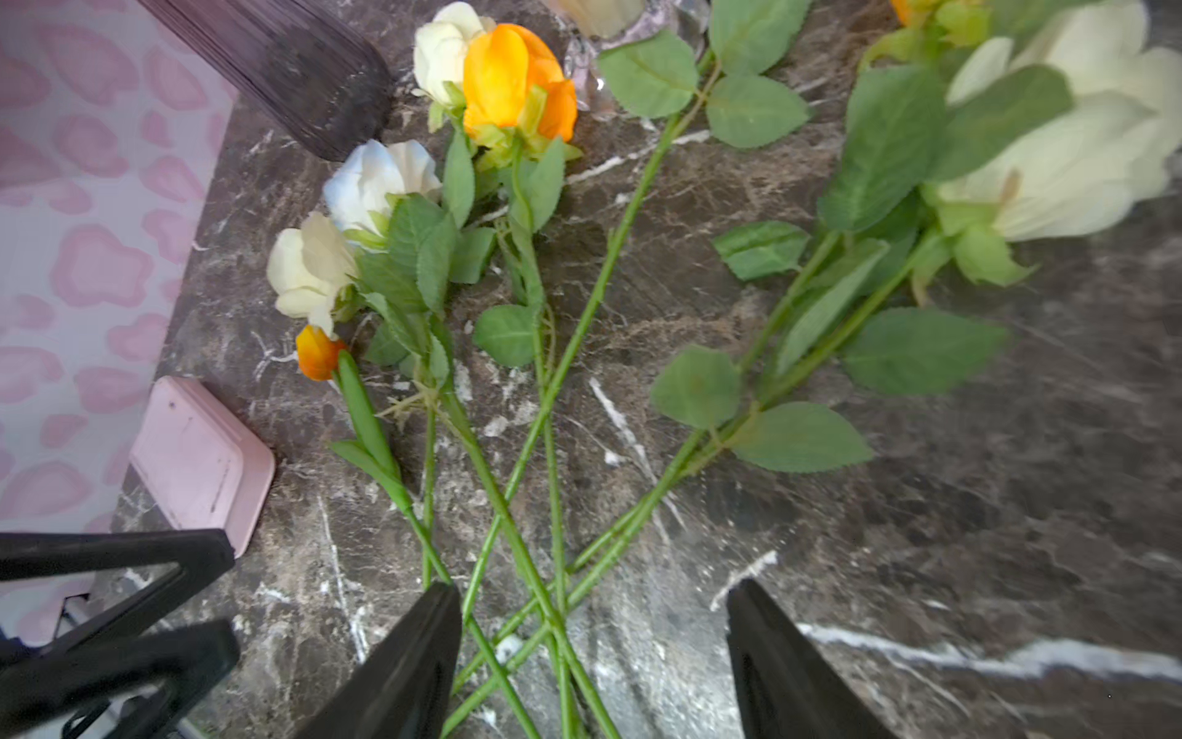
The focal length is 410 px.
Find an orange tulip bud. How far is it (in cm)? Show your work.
Location: (316, 353)
Edge pixels: (296, 341), (337, 367)
Apparent size = √((337 − 296)² + (367 − 341)²) = 49 px
Actual size ≈ 3.6 cm
Depth = focal length × actual size / apparent size = 410 × 3.6 / 49 = 30.1 cm
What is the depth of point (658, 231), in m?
0.23
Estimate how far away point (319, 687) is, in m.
0.28
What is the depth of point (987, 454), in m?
0.15
